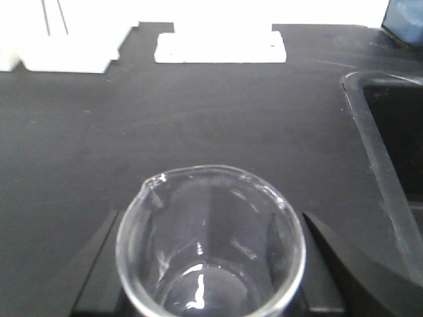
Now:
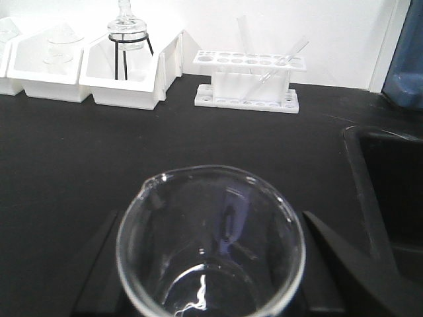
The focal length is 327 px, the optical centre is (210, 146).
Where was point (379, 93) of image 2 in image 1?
[379, 28]
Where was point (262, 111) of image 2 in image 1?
[240, 63]
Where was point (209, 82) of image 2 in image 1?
[172, 31]
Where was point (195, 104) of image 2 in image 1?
[157, 60]
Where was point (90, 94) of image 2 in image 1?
[20, 60]
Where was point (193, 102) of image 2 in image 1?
[154, 58]
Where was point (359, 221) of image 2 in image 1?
[377, 202]
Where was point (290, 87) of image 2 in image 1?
[273, 29]
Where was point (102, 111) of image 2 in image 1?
[38, 80]
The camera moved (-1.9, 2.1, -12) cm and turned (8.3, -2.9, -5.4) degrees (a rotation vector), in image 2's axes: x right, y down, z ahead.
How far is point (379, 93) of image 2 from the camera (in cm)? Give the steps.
Same point in image 1: (379, 28)
Lens distortion: small
Corrected for the turn = (379, 28) rotated by (-8.3, 2.9, 5.4) degrees = (402, 93)
Shift in x = 402 - 379 = 23 px
Pixels from centre = 402 - 210 = 192 px
Depth = (focal length · move right - pixels from centre · move ahead) / shift = (327 · (-1.9) - 192 · (-12)) / 23 = (-621.3 - (-2304)) / 23 = 1682.7 / 23 = 73.2 cm
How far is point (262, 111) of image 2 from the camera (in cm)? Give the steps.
Same point in image 1: (240, 63)
Lens distortion: small
Corrected for the turn = (240, 63) rotated by (-8.3, 2.9, 5.4) degrees = (261, 115)
Shift in y = 115 - 111 = 4 px, too small to triangulate
Depth by eye ≈ 67.0 cm
